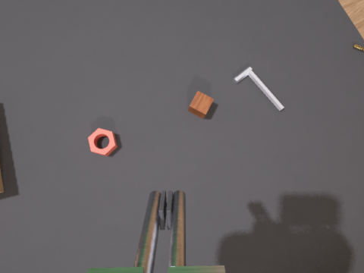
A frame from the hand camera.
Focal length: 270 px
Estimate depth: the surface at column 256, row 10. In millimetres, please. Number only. 433
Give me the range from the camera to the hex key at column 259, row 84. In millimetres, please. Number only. 403
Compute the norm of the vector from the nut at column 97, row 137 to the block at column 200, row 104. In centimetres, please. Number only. 14.6
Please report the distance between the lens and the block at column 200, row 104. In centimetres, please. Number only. 37.3
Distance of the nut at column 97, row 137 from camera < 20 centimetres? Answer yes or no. No
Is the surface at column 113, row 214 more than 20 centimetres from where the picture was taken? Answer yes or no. Yes
